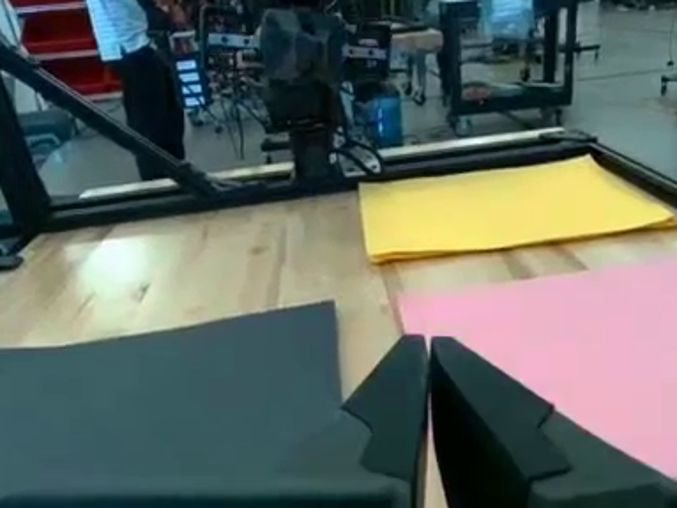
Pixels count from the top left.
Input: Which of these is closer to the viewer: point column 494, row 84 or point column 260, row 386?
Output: point column 260, row 386
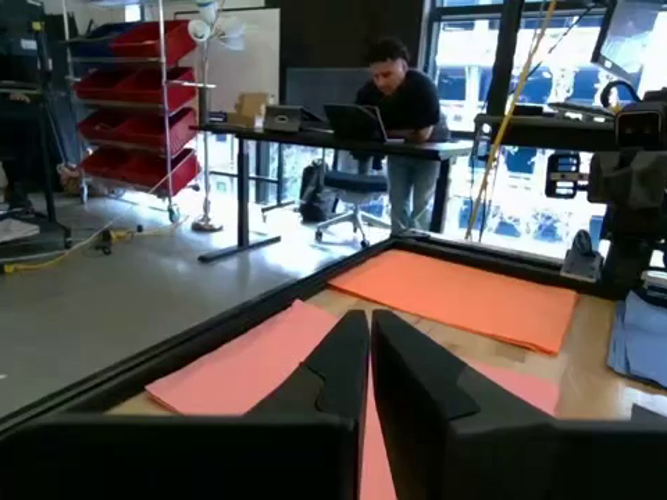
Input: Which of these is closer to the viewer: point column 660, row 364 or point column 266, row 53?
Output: point column 660, row 364
